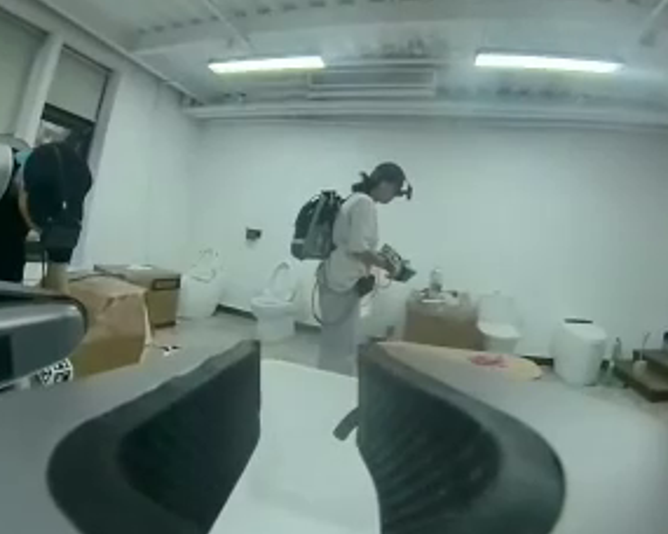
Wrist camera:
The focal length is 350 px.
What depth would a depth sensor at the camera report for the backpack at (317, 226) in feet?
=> 6.8 feet
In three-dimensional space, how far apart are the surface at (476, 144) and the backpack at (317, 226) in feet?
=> 7.2 feet
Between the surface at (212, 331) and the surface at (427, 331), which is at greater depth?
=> the surface at (212, 331)
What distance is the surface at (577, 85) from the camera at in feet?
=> 8.9 feet
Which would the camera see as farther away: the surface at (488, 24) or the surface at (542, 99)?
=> the surface at (542, 99)
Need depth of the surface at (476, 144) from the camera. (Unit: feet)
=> 10.7 feet
